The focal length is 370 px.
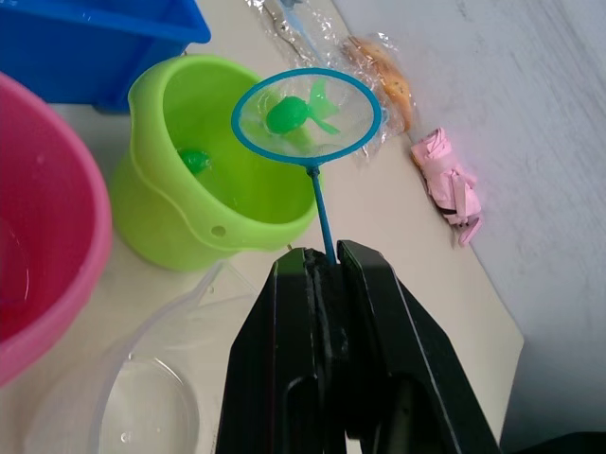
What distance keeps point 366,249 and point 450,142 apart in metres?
0.61

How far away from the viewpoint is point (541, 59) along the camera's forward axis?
52.5cm

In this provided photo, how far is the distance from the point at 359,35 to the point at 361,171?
30.1 centimetres

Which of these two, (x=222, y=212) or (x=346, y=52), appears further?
(x=346, y=52)

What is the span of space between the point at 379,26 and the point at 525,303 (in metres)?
0.54

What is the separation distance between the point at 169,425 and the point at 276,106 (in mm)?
185

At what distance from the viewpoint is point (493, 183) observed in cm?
61.3

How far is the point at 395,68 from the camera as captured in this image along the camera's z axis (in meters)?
0.60

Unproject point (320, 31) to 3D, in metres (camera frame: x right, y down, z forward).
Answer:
(0.025, -0.280, 0.535)

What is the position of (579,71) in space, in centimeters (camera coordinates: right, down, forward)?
(38.3, -21.3, 50.8)

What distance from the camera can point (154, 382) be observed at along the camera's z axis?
208 millimetres

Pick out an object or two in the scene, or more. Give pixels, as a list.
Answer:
- net [305, 113]
- green bucket [204, 181]

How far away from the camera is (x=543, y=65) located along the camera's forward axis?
0.53m

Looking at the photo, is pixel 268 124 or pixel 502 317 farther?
pixel 502 317

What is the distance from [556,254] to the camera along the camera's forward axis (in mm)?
600

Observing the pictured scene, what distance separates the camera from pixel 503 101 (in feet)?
1.86

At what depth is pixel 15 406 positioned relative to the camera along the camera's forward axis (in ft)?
0.54
